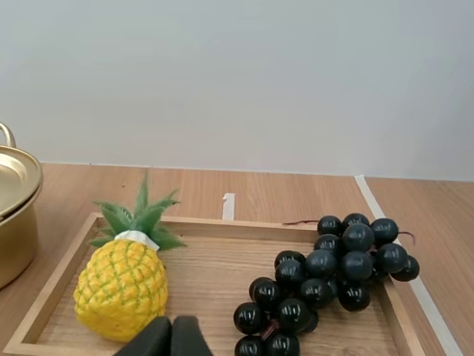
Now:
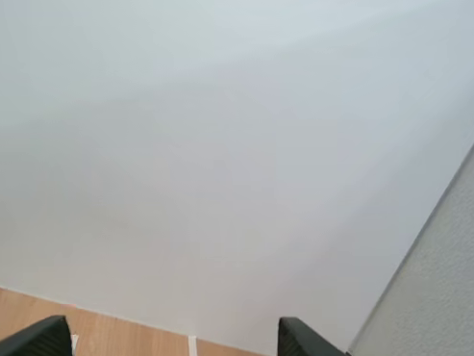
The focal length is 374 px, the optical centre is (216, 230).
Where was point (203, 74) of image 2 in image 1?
out of view
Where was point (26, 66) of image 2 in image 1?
out of view
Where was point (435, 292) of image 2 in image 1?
out of view
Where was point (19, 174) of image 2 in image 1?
[115, 89]
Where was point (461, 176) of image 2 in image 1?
out of view
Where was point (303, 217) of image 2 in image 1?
[449, 44]
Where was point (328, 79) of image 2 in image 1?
out of view
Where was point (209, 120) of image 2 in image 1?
out of view
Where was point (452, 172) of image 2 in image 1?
out of view
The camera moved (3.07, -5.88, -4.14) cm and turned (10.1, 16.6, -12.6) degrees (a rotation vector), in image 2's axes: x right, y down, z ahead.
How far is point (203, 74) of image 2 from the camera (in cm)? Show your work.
Match in image 1: out of view, so can't triangulate
Depth ≈ 42.4 cm
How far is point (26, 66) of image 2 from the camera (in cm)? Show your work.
Match in image 1: out of view, so can't triangulate
Depth ≈ 40.5 cm
